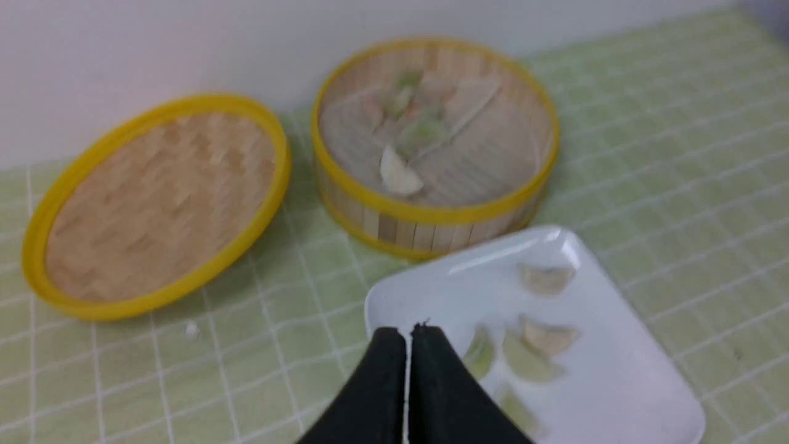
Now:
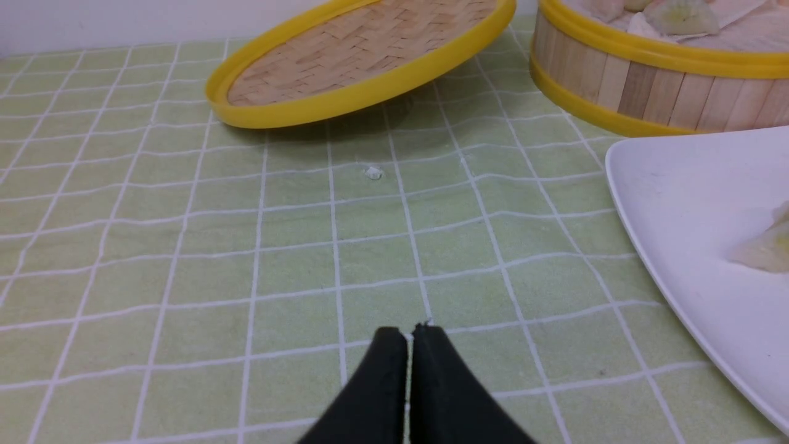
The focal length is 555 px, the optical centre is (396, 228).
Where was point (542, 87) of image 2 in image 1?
[325, 205]
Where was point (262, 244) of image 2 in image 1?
[106, 432]
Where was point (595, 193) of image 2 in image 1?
[365, 321]
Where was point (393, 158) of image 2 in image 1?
[207, 310]
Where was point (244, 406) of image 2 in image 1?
out of view
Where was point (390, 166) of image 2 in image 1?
[205, 321]
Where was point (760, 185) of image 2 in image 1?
[474, 297]
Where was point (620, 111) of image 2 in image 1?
[379, 237]
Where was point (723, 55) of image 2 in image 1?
[439, 212]
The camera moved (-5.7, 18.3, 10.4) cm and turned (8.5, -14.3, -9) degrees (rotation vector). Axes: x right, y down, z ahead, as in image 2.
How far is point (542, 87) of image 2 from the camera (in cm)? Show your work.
Match in image 1: (325, 205)
Lens distortion: small
Corrected for the turn = (325, 205) rotated by (-8.5, 14.3, 9) degrees = (462, 288)
Parallax in y = 288 - 87 = 201 px
Pixels from centre = 288 - 228 = 60 px
Depth = (focal length · move down - pixels from centre · move ahead) / parallax = (555 · 18.3 - 60 · 10.4) / 201 = (10156.5 - 624) / 201 = 9532.5 / 201 = 47.4 cm
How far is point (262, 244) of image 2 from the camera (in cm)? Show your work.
Match in image 1: (106, 432)
Lens distortion: small
Corrected for the turn = (106, 432) rotated by (-8.5, 14.3, 9) degrees = (221, 468)
Parallax in y = 468 - 244 = 224 px
Pixels from centre = 468 - 228 = 240 px
Depth = (focal length · move down - pixels from centre · move ahead) / parallax = (555 · 18.3 - 240 · 10.4) / 224 = (10156.5 - 2496) / 224 = 7660.5 / 224 = 34.2 cm
